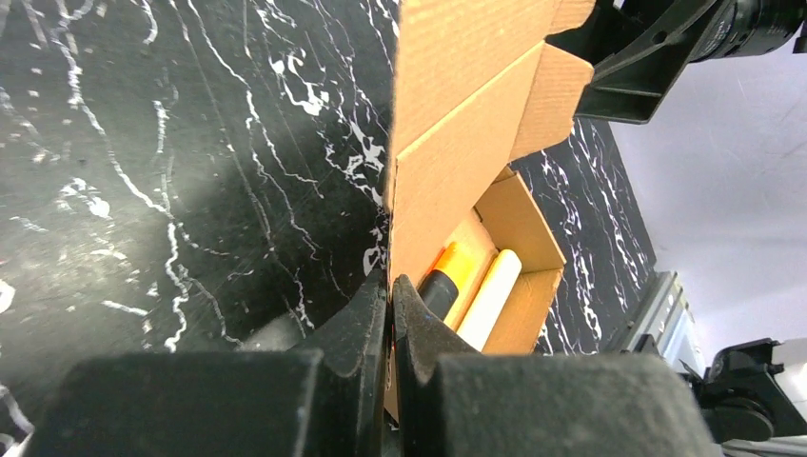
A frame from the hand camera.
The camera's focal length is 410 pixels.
Prompt: How far is it, along the gripper's heading, from the fingertips to the box at (x=458, y=205)? A rough figure will do. Reply in plain English.
Response: The fingertips would draw even with the box at (x=458, y=205) after a forward move of 5 cm.

Prompt: In which direction and by how much should the end effector translate sideways to align with the box at (x=458, y=205)? A rough figure will do. Reply in plain English.
Response: Laterally, the box at (x=458, y=205) lies away from the gripper tips by 3 cm right.

